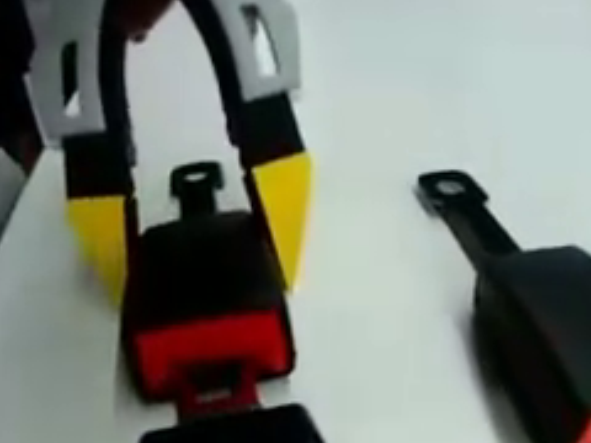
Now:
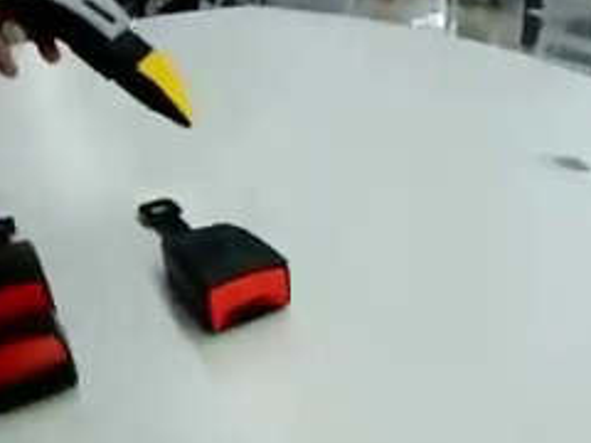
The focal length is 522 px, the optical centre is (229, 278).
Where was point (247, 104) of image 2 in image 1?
[531, 51]
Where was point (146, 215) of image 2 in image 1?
[429, 192]
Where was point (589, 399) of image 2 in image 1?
out of view
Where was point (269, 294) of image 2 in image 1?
out of view
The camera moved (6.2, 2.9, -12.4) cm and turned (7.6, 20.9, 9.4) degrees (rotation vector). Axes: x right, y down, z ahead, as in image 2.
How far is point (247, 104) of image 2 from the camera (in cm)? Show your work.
In image 1: (531, 51)
Lens distortion: too large to triangulate
Estimated depth ≈ 60.0 cm
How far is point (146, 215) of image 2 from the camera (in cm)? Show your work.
In image 1: (429, 192)
Lens distortion: too large to triangulate
Estimated depth ≈ 36.6 cm
